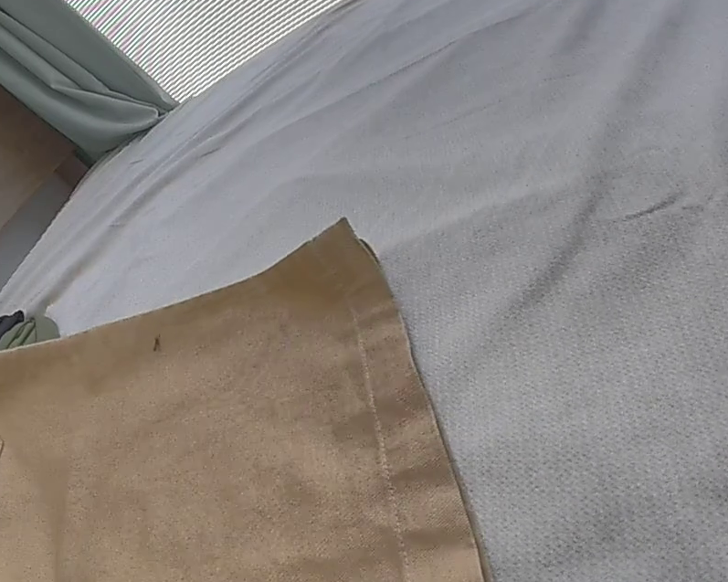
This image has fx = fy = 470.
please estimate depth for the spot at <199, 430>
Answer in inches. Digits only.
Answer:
8.2
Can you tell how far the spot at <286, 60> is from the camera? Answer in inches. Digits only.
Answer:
31.4
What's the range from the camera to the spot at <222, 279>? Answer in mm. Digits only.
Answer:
328
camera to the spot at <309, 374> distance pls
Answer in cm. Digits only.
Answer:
20.7
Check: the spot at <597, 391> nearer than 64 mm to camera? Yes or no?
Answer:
no
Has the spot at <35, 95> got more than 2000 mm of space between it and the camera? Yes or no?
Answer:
no
